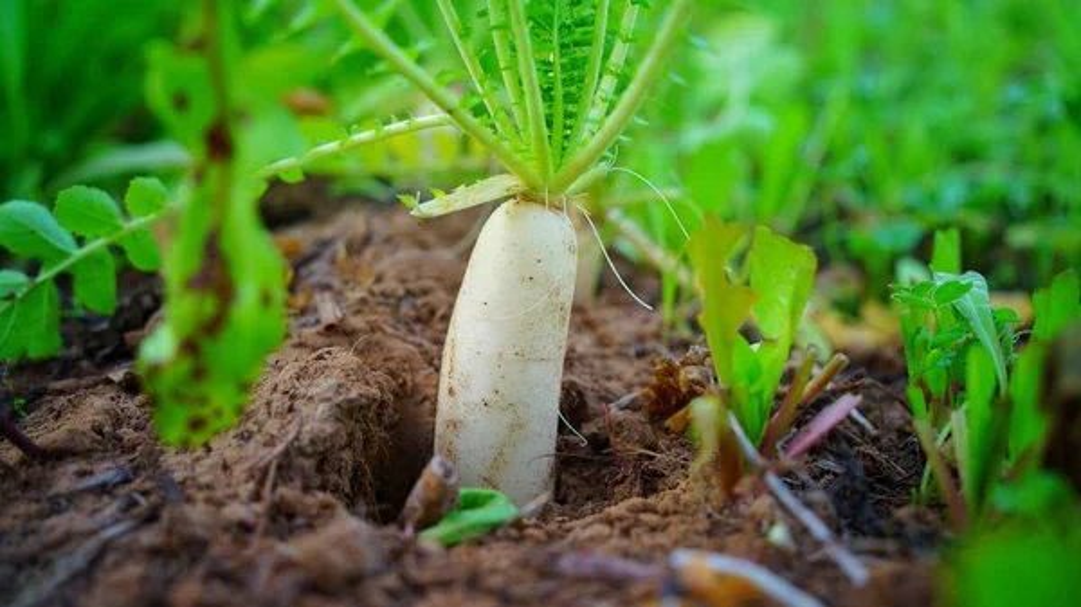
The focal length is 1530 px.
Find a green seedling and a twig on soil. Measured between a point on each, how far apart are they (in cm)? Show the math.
Green seedling: pixel (979, 377), depth ≈ 72.0 cm
Twig on soil: pixel (800, 510), depth ≈ 69.1 cm
Difference across the image ≈ 10.7 cm
Depth difference = 72.0 - 69.1 = 2.9 cm
Straight-line distance = sqrt(difference across the image^2 + depth difference^2) = sqrt(10.7^2 + 2.9^2) = 11.1 cm
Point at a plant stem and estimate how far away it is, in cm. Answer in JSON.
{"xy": [355, 143], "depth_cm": 78.5}
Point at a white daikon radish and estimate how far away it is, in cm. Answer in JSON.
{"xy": [508, 352], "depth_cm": 80.9}
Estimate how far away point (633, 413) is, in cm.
89.5
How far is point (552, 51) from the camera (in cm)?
81.4
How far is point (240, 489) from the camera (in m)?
0.72
